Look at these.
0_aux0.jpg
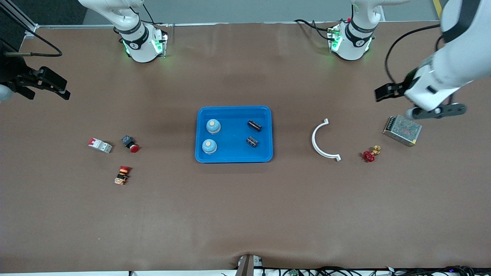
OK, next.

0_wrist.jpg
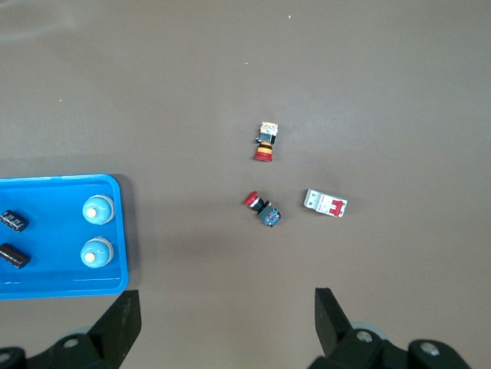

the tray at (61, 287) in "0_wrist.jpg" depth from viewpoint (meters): 0.658
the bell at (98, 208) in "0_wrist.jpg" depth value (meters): 0.614
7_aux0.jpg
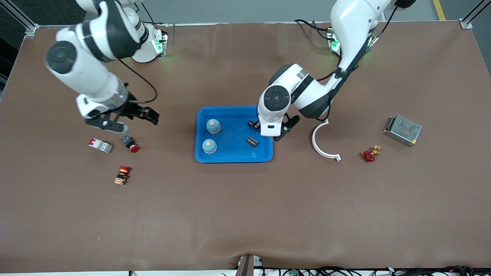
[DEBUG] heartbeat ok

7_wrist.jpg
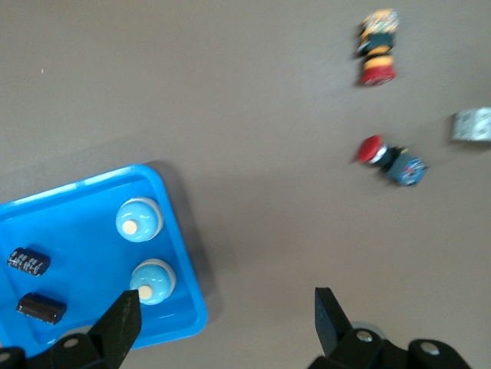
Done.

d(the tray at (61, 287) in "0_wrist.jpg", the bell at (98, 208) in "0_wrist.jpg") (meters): 0.213
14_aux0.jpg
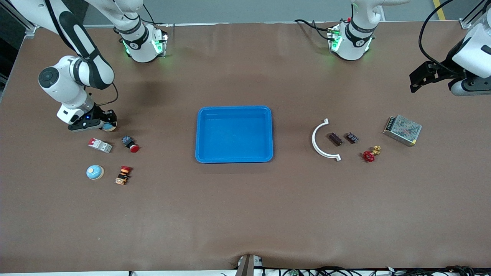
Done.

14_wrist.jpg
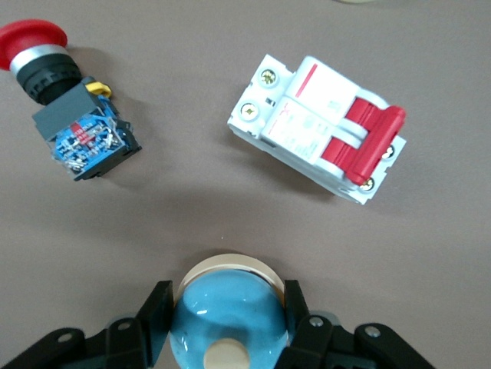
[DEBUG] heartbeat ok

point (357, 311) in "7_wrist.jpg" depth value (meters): 0.444
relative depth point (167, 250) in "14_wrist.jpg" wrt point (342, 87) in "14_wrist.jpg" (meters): 0.069
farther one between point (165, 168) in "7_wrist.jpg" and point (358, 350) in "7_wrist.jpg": point (165, 168) in "7_wrist.jpg"
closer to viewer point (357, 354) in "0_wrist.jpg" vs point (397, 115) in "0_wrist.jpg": point (357, 354) in "0_wrist.jpg"
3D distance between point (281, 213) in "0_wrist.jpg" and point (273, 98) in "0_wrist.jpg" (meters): 0.247
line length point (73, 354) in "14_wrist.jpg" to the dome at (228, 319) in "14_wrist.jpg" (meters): 0.060
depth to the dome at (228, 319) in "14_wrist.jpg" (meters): 0.131
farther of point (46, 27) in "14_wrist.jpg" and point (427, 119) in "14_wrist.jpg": point (427, 119) in "14_wrist.jpg"
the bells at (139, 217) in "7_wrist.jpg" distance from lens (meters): 0.398
